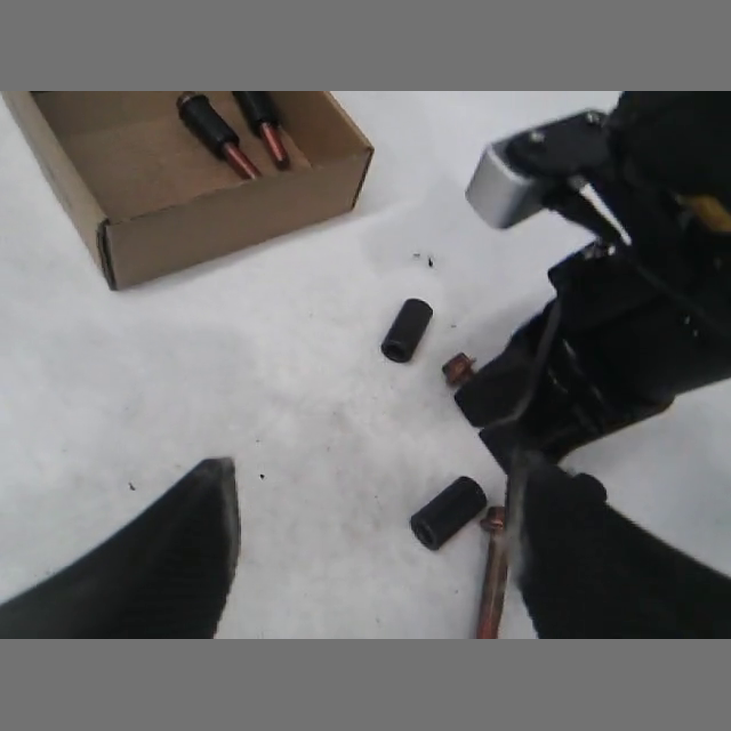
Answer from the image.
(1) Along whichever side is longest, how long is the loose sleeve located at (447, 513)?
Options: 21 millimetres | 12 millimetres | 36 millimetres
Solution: 36 millimetres
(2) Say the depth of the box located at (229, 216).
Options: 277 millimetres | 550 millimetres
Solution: 277 millimetres
